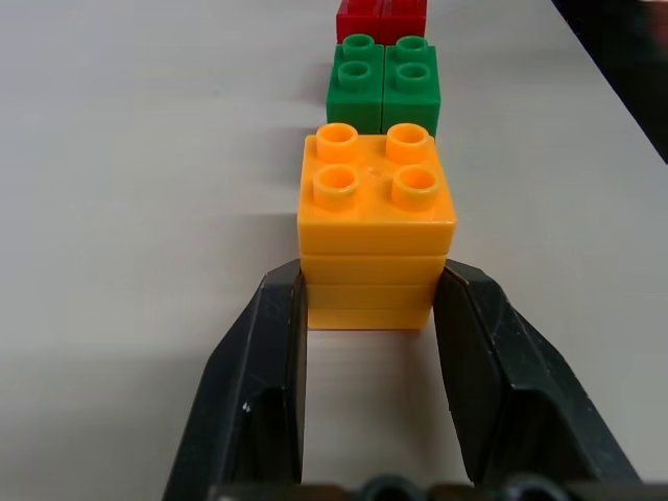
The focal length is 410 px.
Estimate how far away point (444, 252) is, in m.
0.09
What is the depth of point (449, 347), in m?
0.09
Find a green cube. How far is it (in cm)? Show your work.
Pixel: (356, 82)
Edges: (329, 82), (382, 85)
Size in pixels = sqrt((382 - 329)^2 + (85 - 82)^2) = 53 px
Physical size: about 1.5 cm
Depth = focal length * physical size / size in pixels = 410 * 1.5 / 53 = 11.6 cm
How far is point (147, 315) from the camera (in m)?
0.11
